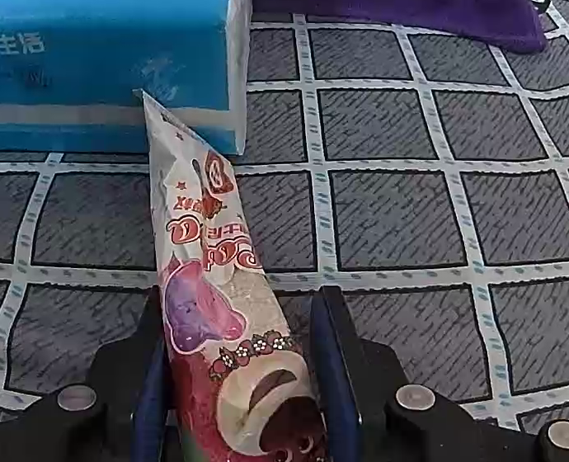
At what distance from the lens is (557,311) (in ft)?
0.427

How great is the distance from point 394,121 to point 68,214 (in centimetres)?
11.0

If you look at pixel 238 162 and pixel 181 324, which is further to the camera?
pixel 238 162

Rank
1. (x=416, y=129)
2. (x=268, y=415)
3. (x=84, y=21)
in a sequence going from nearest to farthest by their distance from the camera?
(x=268, y=415) < (x=84, y=21) < (x=416, y=129)

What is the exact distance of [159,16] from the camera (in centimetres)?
11.1

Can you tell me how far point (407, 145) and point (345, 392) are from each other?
0.102 metres

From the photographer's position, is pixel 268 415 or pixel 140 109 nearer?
pixel 268 415

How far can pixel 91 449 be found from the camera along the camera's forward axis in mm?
69

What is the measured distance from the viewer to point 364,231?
14.3 centimetres

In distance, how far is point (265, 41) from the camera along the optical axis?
191 mm

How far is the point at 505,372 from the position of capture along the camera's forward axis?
121 mm

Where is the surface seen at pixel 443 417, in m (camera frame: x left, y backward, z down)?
(-0.025, -0.075, 0.030)

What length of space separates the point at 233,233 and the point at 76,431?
5.4 centimetres

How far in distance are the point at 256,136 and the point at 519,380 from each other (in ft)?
0.353

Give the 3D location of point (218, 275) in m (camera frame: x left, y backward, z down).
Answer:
(0.013, -0.101, 0.009)

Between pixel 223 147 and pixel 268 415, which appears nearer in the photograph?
pixel 268 415

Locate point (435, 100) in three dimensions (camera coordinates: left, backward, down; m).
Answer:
(-0.056, -0.175, -0.046)

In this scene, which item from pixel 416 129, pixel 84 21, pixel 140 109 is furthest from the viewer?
pixel 416 129

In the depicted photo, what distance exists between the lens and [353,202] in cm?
14.9

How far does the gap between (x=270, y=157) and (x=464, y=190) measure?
0.204 feet

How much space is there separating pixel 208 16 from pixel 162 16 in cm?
1.1

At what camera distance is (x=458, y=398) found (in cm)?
11.7

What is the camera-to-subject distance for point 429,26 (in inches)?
7.98
